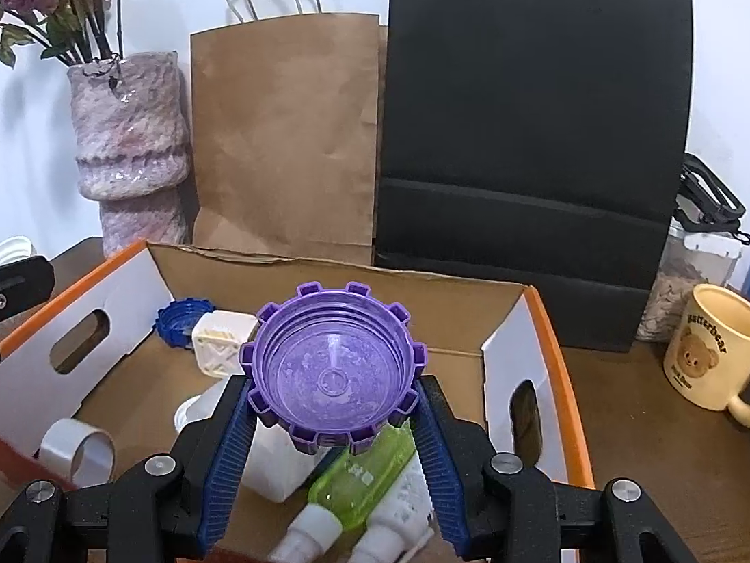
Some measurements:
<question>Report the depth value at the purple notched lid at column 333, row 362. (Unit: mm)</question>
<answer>124 millimetres.</answer>
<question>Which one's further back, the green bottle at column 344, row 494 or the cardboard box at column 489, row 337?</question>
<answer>The cardboard box.</answer>
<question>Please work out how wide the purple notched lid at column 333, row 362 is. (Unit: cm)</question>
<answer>5.1 centimetres.</answer>
